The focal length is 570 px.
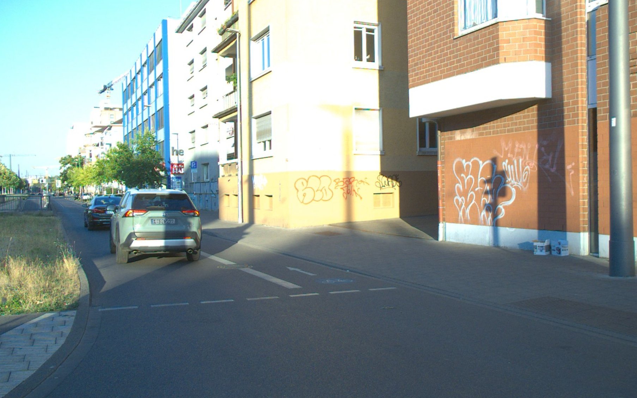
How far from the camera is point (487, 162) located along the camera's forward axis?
14.3m

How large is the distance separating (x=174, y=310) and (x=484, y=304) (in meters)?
4.17

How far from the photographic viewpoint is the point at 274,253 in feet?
49.0

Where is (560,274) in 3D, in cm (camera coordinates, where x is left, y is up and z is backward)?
(-415, -123, -978)

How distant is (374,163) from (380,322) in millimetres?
17015

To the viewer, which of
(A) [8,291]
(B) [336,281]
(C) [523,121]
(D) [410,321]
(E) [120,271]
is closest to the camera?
(D) [410,321]

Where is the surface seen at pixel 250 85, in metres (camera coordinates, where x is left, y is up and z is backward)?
(3.13, 4.96, -26.08)

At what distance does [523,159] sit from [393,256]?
3.76 m

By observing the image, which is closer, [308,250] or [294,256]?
[294,256]

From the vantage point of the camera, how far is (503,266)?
10834 mm

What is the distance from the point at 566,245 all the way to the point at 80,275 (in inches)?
378

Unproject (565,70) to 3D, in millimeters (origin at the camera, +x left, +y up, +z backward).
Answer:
(-5276, 2620, -12142)

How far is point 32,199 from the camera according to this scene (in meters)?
39.5

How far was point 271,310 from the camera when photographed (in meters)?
7.45

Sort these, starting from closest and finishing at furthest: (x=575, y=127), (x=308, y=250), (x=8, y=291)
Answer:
1. (x=8, y=291)
2. (x=575, y=127)
3. (x=308, y=250)

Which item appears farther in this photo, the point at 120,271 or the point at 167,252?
the point at 167,252

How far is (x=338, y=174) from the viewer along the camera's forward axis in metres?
22.8

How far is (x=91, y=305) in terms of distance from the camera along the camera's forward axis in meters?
7.87

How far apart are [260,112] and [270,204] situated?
389 centimetres

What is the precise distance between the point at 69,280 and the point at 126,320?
11.1 feet

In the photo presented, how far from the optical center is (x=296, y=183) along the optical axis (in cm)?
2206

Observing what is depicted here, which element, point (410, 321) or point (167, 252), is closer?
point (410, 321)

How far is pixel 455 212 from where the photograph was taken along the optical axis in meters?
15.5
